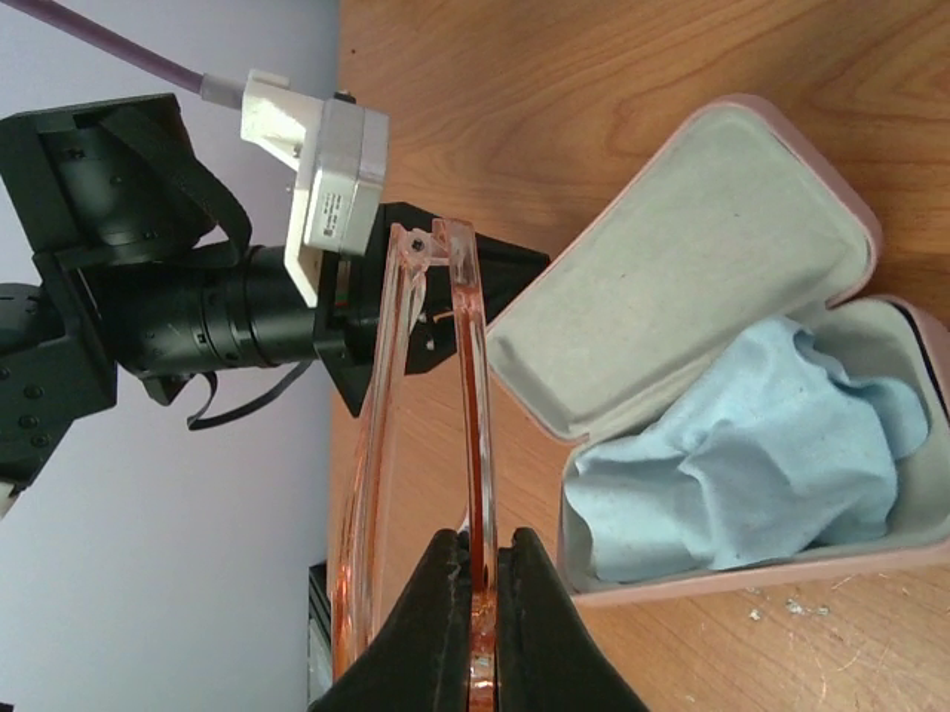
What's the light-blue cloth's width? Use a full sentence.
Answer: Edge to edge, the light-blue cloth spans 64 mm.
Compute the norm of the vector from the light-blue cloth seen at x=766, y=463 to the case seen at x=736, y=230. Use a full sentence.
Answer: The case seen at x=736, y=230 lies at a distance from the light-blue cloth seen at x=766, y=463 of about 74 mm.
